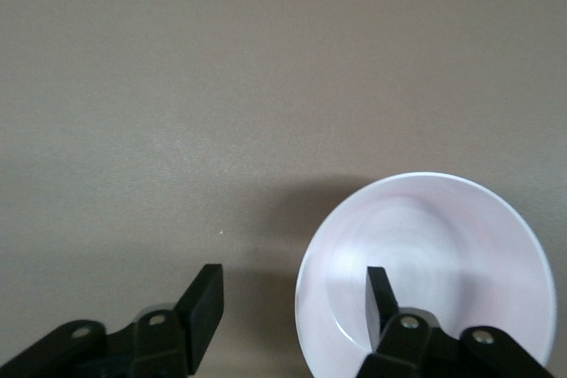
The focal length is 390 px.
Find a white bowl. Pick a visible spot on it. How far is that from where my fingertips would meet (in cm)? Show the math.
Where the fingertips would meet: at (293, 299), depth ≈ 16.4 cm
White bowl: at (462, 258), depth ≈ 20.5 cm
Ahead = object depth - fingertip depth = 20.5 - 16.4 = 4.1 cm
Right of the fingertips ≈ 8.7 cm
Down from the fingertips ≈ -0.6 cm
Straight-line distance = √(ahead² + right² + down²) = √(4.1² + 8.7² + (-0.6)²) = 9.6 cm
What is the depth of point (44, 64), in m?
0.21
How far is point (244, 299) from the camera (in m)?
0.21
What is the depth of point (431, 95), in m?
0.23
